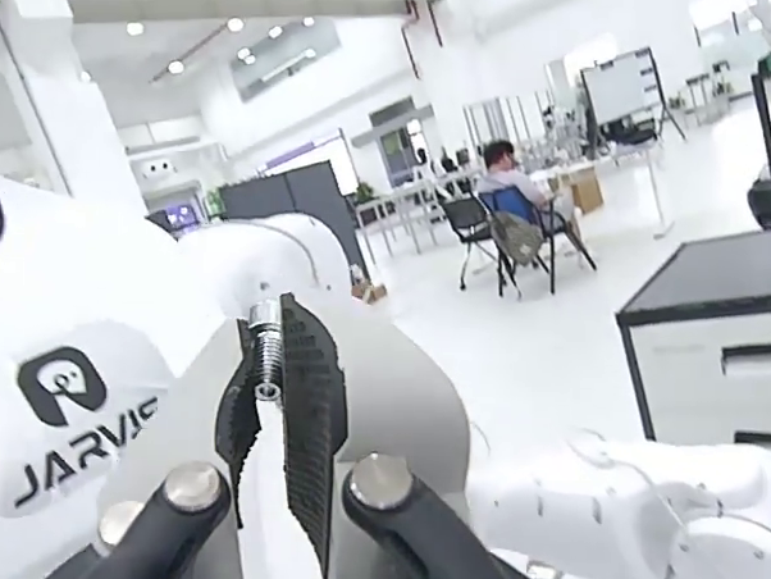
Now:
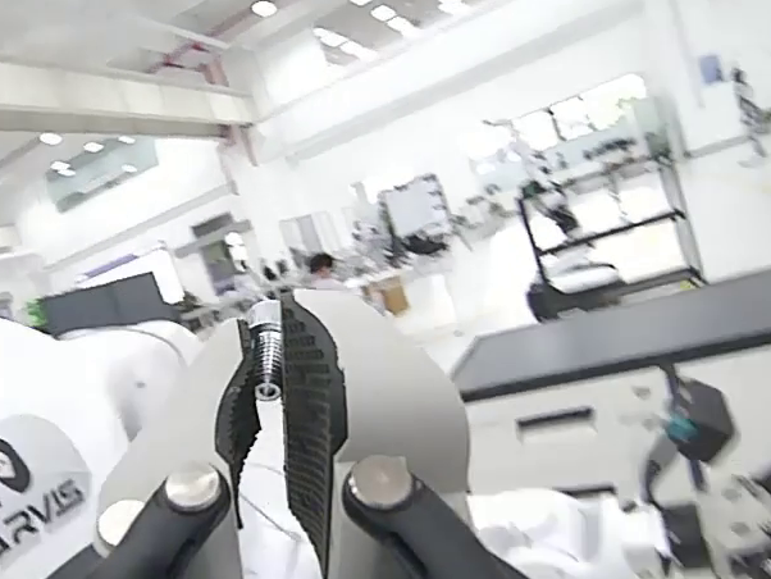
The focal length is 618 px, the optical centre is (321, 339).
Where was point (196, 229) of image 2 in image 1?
[374, 117]
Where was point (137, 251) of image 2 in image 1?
[316, 140]
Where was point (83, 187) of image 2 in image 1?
[265, 74]
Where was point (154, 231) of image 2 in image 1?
[334, 118]
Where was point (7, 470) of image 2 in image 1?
[78, 385]
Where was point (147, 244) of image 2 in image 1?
[327, 132]
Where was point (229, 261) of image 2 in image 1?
[408, 151]
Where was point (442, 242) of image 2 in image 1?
[651, 130]
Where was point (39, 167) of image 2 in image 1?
[225, 55]
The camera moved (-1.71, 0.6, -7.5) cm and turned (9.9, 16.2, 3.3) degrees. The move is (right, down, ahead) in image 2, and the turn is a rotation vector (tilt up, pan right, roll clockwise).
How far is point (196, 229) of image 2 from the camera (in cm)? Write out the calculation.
Same point in image 1: (374, 117)
Lens distortion: small
Without the rotation = (374, 117) rotated by (-9.9, -16.2, -3.3) degrees = (189, 232)
Parallax in x = 189 - 196 = -7 px, too small to triangulate
Depth by eye ~ 657.9 cm
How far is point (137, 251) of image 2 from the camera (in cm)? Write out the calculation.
Same point in image 1: (316, 140)
Lens distortion: small
Without the rotation = (316, 140) rotated by (-9.9, -16.2, -3.3) degrees = (131, 253)
Parallax in x = 131 - 137 = -6 px, too small to triangulate
Depth by eye ~ 650.7 cm
